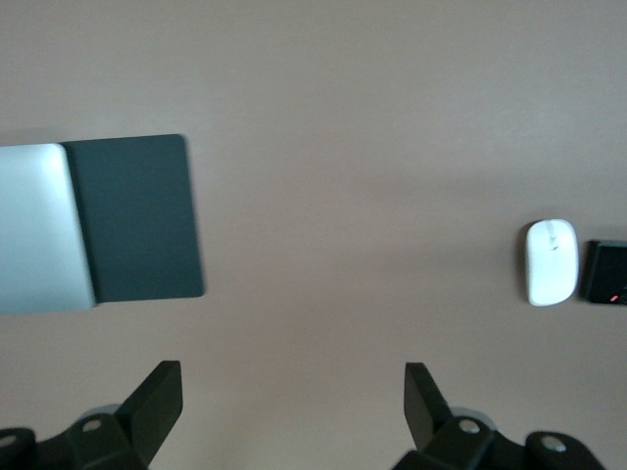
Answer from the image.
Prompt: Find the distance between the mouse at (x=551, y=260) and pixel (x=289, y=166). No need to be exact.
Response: 35 cm.

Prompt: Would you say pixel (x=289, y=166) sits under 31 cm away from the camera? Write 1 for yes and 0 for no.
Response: 0

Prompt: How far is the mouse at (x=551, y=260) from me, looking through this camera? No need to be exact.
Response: 47 cm.

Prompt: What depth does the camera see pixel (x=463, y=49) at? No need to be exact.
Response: 44 cm.

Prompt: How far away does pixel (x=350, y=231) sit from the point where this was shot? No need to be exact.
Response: 48 cm.

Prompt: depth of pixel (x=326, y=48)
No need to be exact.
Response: 44 cm.

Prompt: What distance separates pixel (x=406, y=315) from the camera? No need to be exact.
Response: 51 cm.

